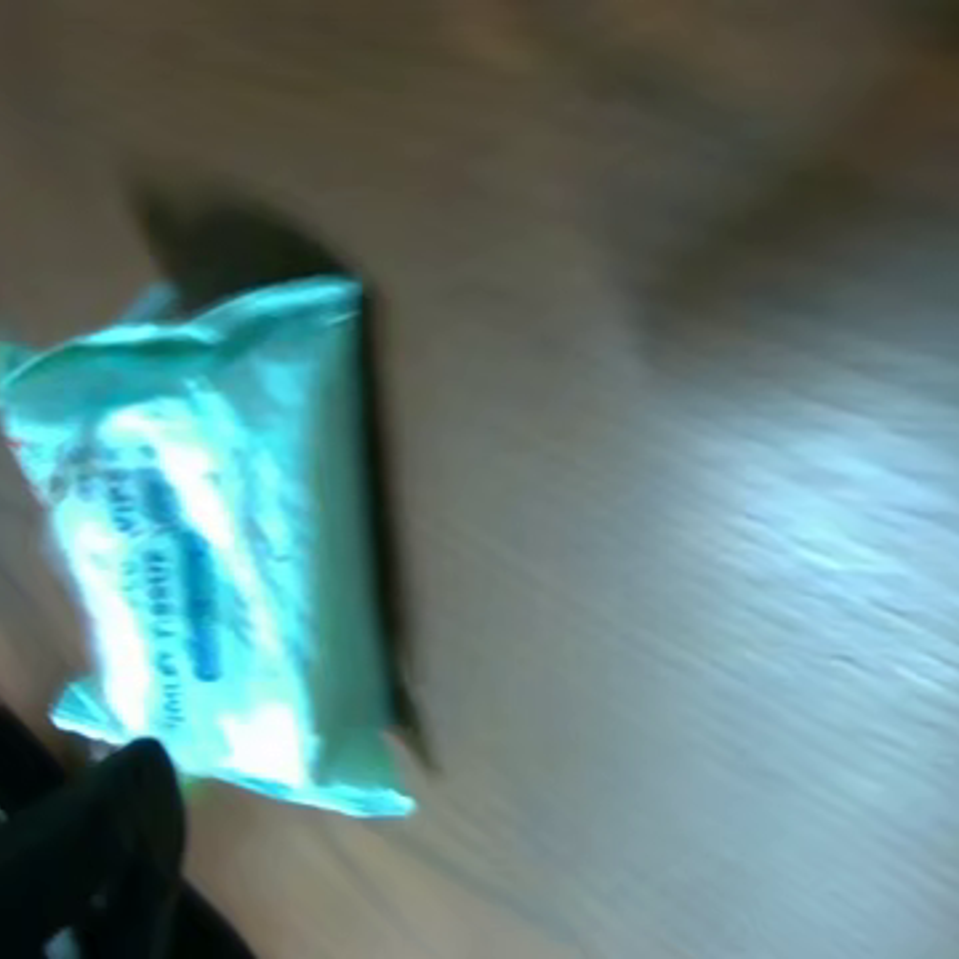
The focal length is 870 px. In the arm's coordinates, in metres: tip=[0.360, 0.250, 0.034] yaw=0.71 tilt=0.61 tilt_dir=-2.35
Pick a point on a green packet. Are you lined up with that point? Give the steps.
Green packet: at (182, 424)
Where the gripper would land if lowered vertically: (744, 595)
Error right in the image ≈ -0.091 m
Error up in the image ≈ 0.016 m
Image right, in the arm's axes = (cos(yaw), sin(yaw)) = (cos(0.71), sin(0.71)) = (0.758, 0.652)
Image up, in the arm's axes = (-sin(yaw), cos(yaw)) = (-0.652, 0.758)
Move = error right × image right + error up × image up = -0.091 × (0.758, 0.652) + 0.016 × (-0.652, 0.758) = (-0.079, -0.047) m
New position = tip + move = (0.360, 0.250) + (-0.079, -0.047) = (0.281, 0.203) m
Distance to move = √((-0.079)² + (-0.047)²) = 0.092 m
Lined up (within 0.02 m)? 0.092 ≥ 0.02, so no
